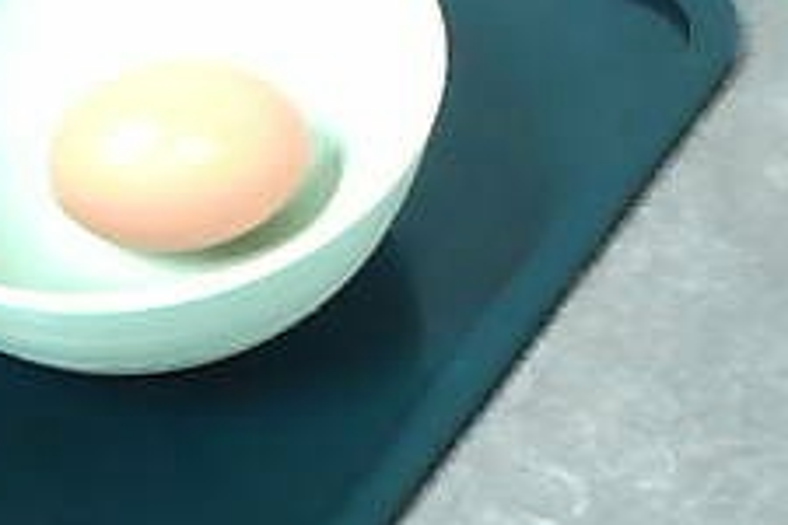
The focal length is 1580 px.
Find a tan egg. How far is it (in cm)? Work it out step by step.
Position in the image: (180, 155)
Edge pixels: (54, 155), (309, 155)
Apparent span = 309 − 54 = 255 px
Real span ≈ 5.7 cm
Depth = focal length × real span ÷ apparent span = 1580 × 5.7 ÷ 255 = 35.3 cm
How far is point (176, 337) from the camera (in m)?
0.300
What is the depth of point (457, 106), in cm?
39.6
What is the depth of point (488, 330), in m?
0.349
